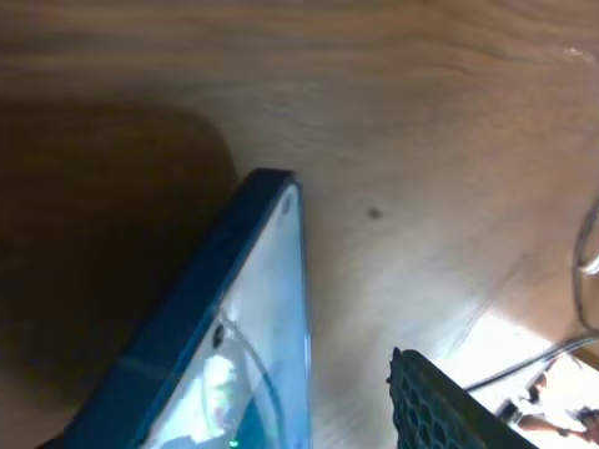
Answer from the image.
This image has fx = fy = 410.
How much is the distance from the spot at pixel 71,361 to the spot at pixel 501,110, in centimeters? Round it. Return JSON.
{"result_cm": 16}
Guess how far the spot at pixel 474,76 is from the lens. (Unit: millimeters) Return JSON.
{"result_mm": 129}
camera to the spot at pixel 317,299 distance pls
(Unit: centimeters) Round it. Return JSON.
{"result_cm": 12}
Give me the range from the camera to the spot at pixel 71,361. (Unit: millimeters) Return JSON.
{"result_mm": 77}
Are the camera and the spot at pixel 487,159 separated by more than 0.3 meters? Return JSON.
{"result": false}
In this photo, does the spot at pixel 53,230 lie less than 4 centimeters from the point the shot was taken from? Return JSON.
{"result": false}
